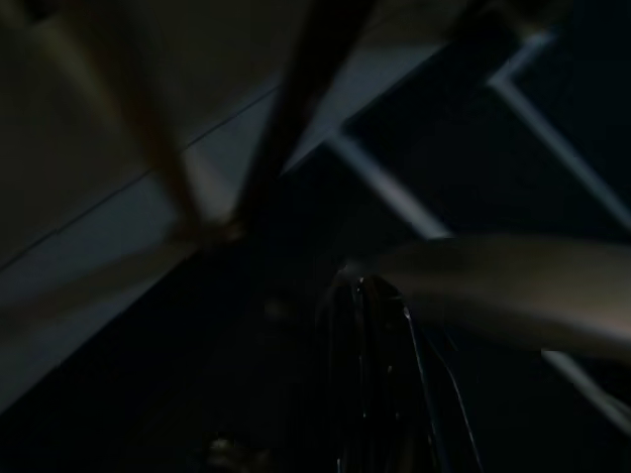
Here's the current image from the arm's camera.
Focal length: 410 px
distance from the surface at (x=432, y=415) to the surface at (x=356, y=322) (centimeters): 2.5
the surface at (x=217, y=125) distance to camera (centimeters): 93.9
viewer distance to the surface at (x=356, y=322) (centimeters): 8.8
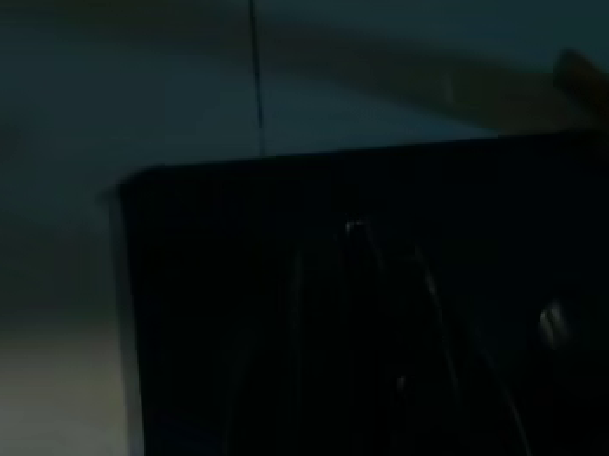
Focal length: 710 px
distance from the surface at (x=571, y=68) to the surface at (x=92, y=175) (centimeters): 49.2
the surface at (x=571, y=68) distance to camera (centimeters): 70.6
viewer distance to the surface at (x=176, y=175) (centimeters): 68.3
